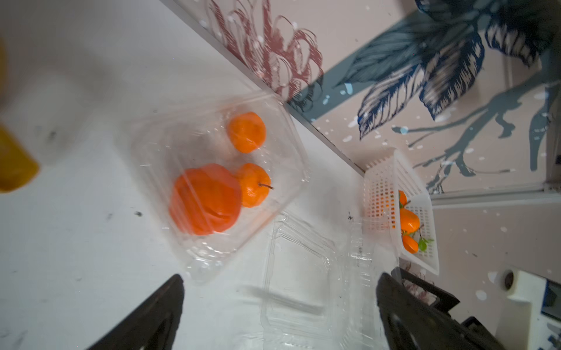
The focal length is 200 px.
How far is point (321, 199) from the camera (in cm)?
44.5
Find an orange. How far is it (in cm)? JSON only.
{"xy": [246, 127], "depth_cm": 28.3}
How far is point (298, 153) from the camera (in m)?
0.42
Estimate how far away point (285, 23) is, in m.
0.32
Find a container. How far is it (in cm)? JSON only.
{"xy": [176, 141], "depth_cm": 25.1}
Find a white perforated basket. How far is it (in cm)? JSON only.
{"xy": [390, 175], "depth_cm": 52.6}
